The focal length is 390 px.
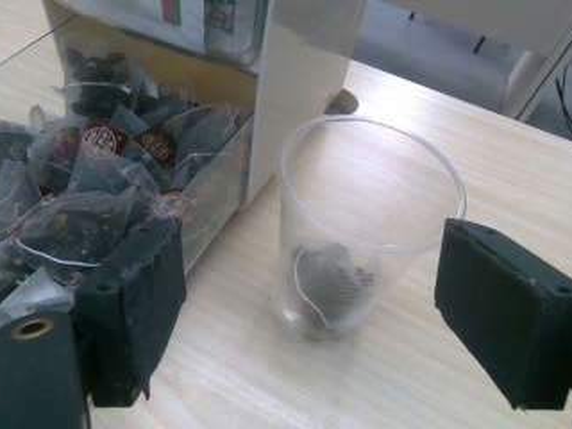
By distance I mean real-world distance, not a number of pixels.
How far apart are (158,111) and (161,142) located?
2.0cm

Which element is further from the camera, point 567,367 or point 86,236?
point 86,236

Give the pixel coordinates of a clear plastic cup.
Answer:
(365, 222)

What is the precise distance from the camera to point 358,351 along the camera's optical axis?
0.20 metres

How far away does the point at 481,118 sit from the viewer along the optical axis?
36.2 centimetres

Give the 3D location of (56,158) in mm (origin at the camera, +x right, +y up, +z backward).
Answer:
(-107, 26, -177)

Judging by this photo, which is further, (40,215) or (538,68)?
(538,68)

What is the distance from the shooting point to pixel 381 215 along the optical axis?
0.19m

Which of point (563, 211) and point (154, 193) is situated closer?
point (154, 193)

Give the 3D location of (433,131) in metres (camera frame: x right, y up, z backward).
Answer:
(0.127, 0.072, -0.339)

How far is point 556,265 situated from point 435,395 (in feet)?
0.45

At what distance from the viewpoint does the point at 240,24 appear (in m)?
0.15

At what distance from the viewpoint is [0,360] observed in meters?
0.05

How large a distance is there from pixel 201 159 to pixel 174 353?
0.09 m

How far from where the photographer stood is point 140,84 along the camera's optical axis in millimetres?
196

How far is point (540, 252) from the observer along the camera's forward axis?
261 mm

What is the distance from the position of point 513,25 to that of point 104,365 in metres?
1.58

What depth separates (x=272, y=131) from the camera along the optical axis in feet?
0.66
